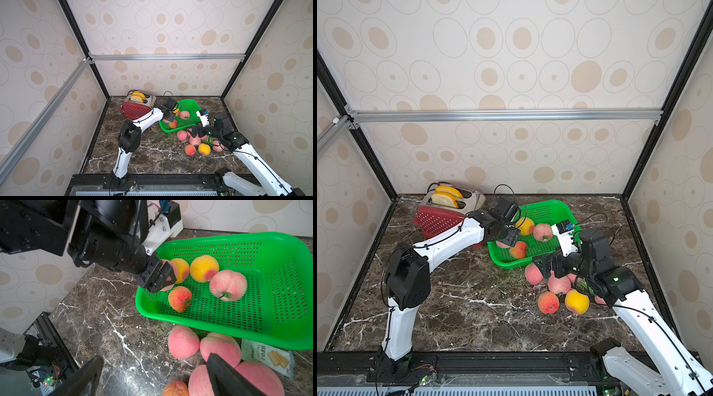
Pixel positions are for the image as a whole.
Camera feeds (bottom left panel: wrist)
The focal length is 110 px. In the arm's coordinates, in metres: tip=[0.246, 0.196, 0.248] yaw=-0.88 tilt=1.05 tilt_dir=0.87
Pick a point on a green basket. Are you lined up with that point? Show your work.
Green basket: at (237, 238)
Going straight down, the gripper lands at: (183, 367)
Offset right in the image ≈ 0.191 m
Offset up in the image ≈ 0.284 m
Image right, in the arm's axes = (cos(yaw), sin(yaw)) = (cos(-0.88), sin(-0.88)) = (0.637, -0.771)
Image up, in the arm's axes = (-sin(yaw), cos(yaw)) = (0.771, 0.637)
Move = offset right × image right + offset up × image up = 0.191 × (0.637, -0.771) + 0.284 × (0.771, 0.637) = (0.341, 0.034) m
Goal = tip + move = (0.246, 0.196) + (0.341, 0.034) = (0.587, 0.230) m
Distance to move = √(0.341² + 0.034²) = 0.343 m
Lined up (within 0.02 m)? 0.343 ≥ 0.02, so no
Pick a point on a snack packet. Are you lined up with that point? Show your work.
Snack packet: at (264, 356)
Going straight down, the gripper lands at: (183, 367)
Offset right in the image ≈ 0.177 m
Offset up in the image ≈ 0.020 m
Image right, in the arm's axes = (cos(yaw), sin(yaw)) = (cos(-0.88), sin(-0.88)) = (0.637, -0.771)
Image up, in the arm's axes = (-sin(yaw), cos(yaw)) = (0.771, 0.637)
Move = offset right × image right + offset up × image up = 0.177 × (0.637, -0.771) + 0.020 × (0.771, 0.637) = (0.128, -0.124) m
Goal = tip + move = (0.246, 0.196) + (0.128, -0.124) = (0.374, 0.072) m
Distance to move = √(0.128² + (-0.124)²) = 0.178 m
Lined up (within 0.02 m)? 0.178 ≥ 0.02, so no
